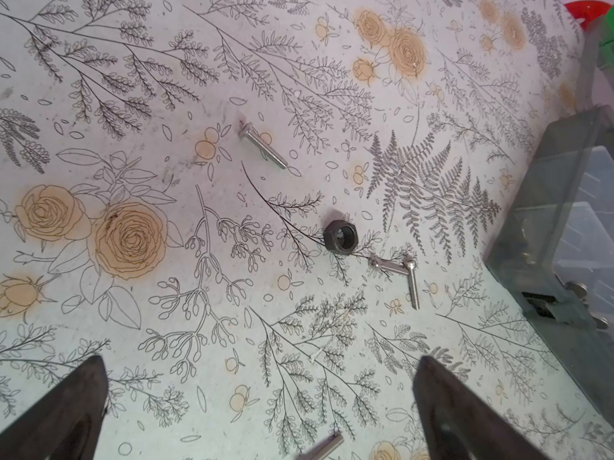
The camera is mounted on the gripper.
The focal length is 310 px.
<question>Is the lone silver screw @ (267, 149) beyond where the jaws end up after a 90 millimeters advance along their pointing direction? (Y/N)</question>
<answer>Y</answer>
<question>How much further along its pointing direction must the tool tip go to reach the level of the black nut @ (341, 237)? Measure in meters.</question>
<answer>0.122 meters</answer>
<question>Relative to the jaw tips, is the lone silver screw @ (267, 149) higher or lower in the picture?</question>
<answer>higher</answer>
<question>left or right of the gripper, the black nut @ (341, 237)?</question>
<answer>right</answer>
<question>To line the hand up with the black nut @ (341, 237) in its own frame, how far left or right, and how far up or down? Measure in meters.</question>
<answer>0.054 meters to the right and 0.041 meters down</answer>
